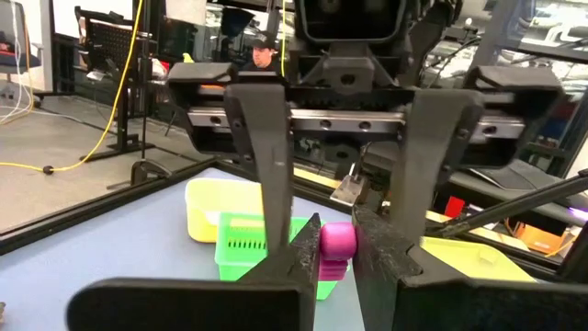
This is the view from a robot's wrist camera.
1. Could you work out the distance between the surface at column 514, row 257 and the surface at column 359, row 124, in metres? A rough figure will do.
0.58 m.
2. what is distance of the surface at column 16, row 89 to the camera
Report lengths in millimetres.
3455 mm.
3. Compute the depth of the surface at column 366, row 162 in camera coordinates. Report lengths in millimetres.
586 mm.
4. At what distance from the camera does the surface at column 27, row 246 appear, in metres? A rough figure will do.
0.34 m.
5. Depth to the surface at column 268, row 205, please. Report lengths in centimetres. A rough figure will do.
12 cm.
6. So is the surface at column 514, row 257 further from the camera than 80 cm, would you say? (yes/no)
No.
